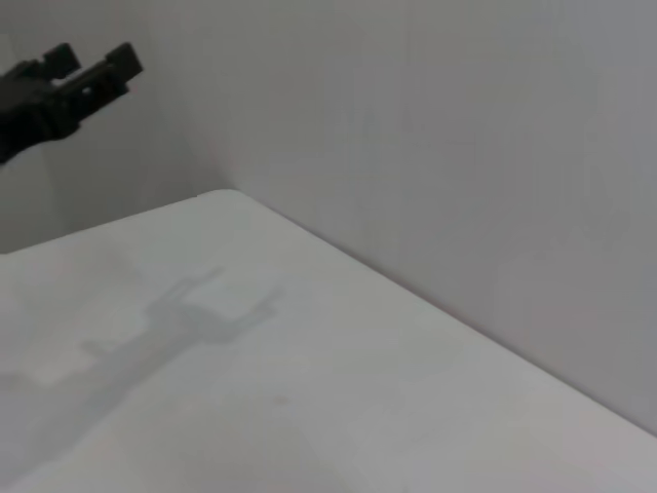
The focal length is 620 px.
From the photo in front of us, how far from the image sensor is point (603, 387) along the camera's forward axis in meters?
0.434

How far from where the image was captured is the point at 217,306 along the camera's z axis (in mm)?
547

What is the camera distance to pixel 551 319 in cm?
44.5

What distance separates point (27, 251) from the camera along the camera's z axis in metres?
0.631

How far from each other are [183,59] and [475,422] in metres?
0.534

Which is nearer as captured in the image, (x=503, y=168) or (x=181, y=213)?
(x=503, y=168)

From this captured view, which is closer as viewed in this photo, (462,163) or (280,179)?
(462,163)

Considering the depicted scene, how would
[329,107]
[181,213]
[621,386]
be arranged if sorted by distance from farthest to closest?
[181,213] > [329,107] > [621,386]

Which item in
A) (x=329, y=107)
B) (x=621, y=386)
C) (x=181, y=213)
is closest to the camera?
(x=621, y=386)

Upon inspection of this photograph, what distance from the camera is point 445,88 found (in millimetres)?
458

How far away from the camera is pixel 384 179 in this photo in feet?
1.791

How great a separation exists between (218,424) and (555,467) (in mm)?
222

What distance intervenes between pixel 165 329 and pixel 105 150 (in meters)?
0.628

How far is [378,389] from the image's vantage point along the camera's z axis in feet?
1.496

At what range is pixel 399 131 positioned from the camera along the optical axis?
51.0cm

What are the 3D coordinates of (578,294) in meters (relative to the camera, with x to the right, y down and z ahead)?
(0.162, 0.031, 0.418)

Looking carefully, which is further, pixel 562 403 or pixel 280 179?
pixel 280 179

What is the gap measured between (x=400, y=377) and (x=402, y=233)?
0.139 meters

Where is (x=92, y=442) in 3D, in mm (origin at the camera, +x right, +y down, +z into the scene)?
(-160, 128, 413)

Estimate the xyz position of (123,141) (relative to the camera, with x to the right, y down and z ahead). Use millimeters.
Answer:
(-328, -166, 969)

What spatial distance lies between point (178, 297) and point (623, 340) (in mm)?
362

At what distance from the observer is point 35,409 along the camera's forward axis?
17.32 inches

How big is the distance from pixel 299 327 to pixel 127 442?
0.164m
